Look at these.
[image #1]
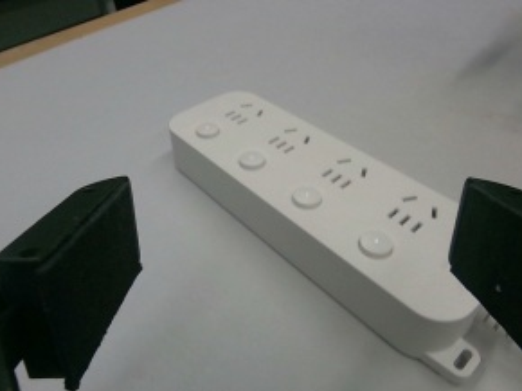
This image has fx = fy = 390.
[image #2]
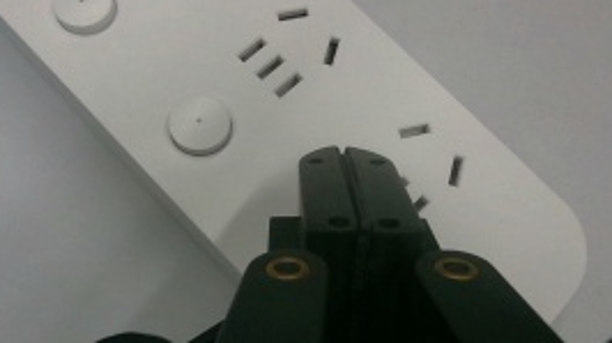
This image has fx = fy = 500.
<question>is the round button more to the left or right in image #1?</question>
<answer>right</answer>
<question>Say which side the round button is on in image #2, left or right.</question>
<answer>left</answer>
